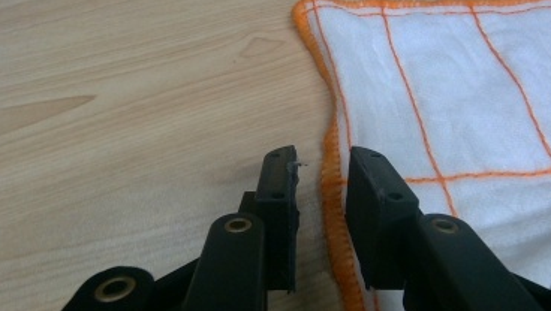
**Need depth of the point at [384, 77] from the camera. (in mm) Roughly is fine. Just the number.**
133

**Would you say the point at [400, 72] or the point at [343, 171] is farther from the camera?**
point at [400, 72]

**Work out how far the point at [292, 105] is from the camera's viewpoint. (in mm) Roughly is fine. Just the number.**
134

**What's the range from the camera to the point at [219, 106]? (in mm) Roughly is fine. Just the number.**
135

